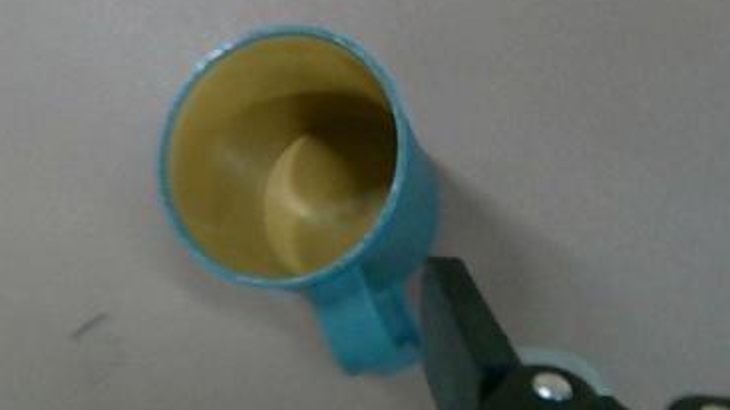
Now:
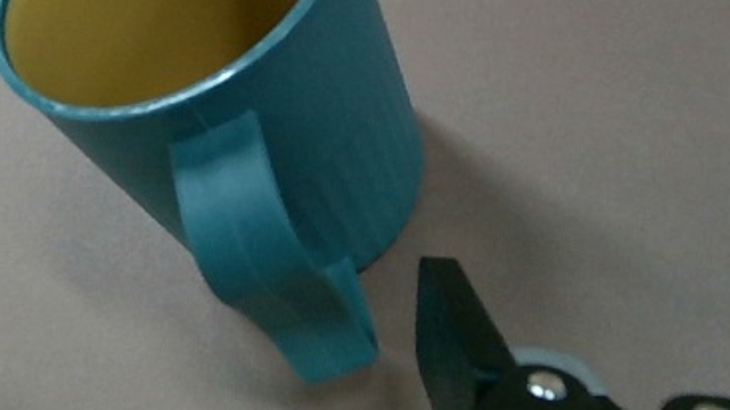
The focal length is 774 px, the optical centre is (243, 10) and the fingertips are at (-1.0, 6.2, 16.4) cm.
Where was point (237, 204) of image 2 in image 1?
[357, 328]
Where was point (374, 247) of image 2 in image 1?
[409, 267]
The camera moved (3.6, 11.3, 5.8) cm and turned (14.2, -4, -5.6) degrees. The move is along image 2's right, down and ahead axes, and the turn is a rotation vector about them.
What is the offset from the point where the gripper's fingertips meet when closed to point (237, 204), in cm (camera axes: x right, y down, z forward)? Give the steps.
Match in image 1: (357, 328)
Lens distortion: small
Corrected for the turn = (357, 328) rotated by (-14.2, 4, 5.6) degrees = (388, 604)
Parallax in y = 604 - 204 = 400 px
Pixels from centre = 604 - 10 = 594 px
Depth = (focal length × move down - pixels from centre × move ahead) / parallax = (774 × 11.3 - 594 × 5.8) / 400 = (8746.2 - 3445.2) / 400 = 5301 / 400 = 13.3 cm
Right of the camera = (x - centre x) × depth / focal length = (237 - 243) × 13.3 / 774 = -0.1 cm
Down from the camera = (y - centre y) × depth / focal length = (204 - 10) × 13.3 / 774 = 3.3 cm
From the fingertips = (right, down, depth) - fingertips = (-0.1, 3.3, 13.3) - (-1.0, 6.2, 16.4) = (0.9, -2.9, -3.1) cm
Would closing now pinch that exact spot? no
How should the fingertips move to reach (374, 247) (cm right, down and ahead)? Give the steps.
Match in image 1: (409, 267)
Lens distortion: small
Corrected for the turn = (409, 267) rotated by (-14.2, 4, 5.6) degrees = (452, 533)
Parallax in y = 533 - 247 = 286 px
Pixels from centre = 533 - 10 = 523 px
Depth = (focal length × move down - pixels from centre × move ahead) / parallax = (774 × 11.3 - 523 × 5.8) / 286 = (8746.2 - 3033.4) / 286 = 5712.8 / 286 = 20.0 cm
Right of the camera = (x - centre x) × depth / focal length = (374 - 243) × 20.0 / 774 = 3.4 cm
Down from the camera = (y - centre y) × depth / focal length = (247 - 10) × 20.0 / 774 = 6.1 cm
From the fingertips = (right, down, depth) - fingertips = (3.4, 6.1, 20.0) - (-1.0, 6.2, 16.4) = (4.4, -0.1, 3.6) cm
Would closing now pinch that exact spot? no
